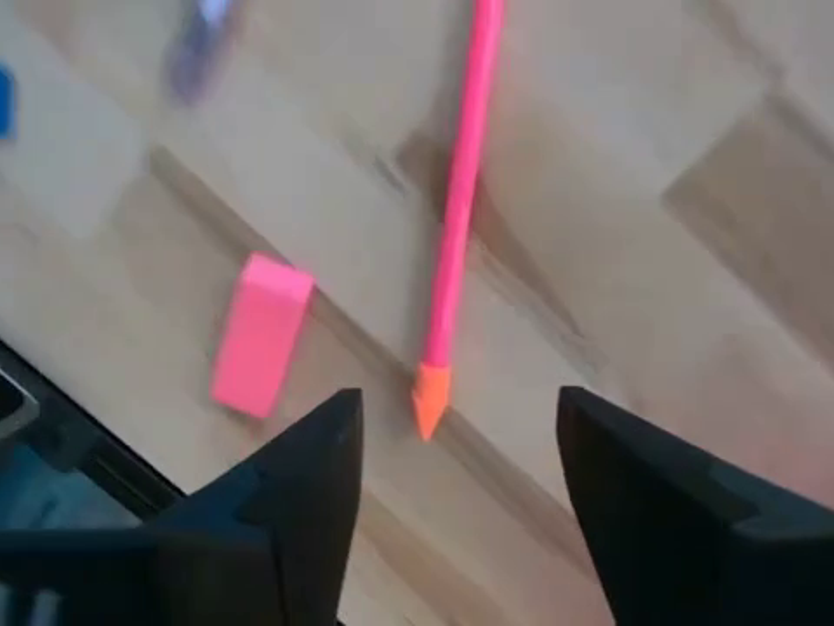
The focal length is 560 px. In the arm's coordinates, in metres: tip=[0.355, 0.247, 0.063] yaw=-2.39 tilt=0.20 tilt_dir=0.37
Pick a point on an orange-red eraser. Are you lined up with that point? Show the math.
Orange-red eraser: pixel (273, 294)
Spot straight below the gripper: (489, 315)
Offset right in the picture ~ -0.066 m
Offset up in the picture ~ 0.006 m
Picture right, in the arm's axes = (cos(yaw), sin(yaw)) = (cos(-2.39), sin(-2.39)) = (-0.731, -0.683)
Picture up, in the arm's axes = (-sin(yaw), cos(yaw)) = (0.683, -0.731)
Move = offset right * picture right + offset up * picture up = -0.066 * (-0.731, -0.683) + 0.006 * (0.683, -0.731) = (0.052, 0.041) m
New position = tip + move = (0.355, 0.247) + (0.052, 0.041) = (0.407, 0.288) m
Distance to move = sqrt(0.052**2 + 0.041**2) = 0.066 m
Lined up (within 0.02 m)? 0.066 >= 0.02, so no
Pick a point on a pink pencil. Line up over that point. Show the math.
Pink pencil: pixel (435, 367)
Spot straight below the gripper: (489, 315)
Offset right in the picture ~ -0.015 m
Offset up in the picture ~ -0.016 m
Picture right, in the arm's axes = (cos(yaw), sin(yaw)) = (cos(-2.39), sin(-2.39)) = (-0.731, -0.683)
Picture up, in the arm's axes = (-sin(yaw), cos(yaw)) = (0.683, -0.731)
Move = offset right * picture right + offset up * picture up = -0.015 * (-0.731, -0.683) + (-0.016) * (0.683, -0.731) = (0.000, 0.022) m
New position = tip + move = (0.355, 0.247) + (0.000, 0.022) = (0.355, 0.269) m
Distance to move = sqrt(0.000**2 + 0.022**2) = 0.022 m
Lined up before moving (within 0.02 m)? 0.022 >= 0.02, so no
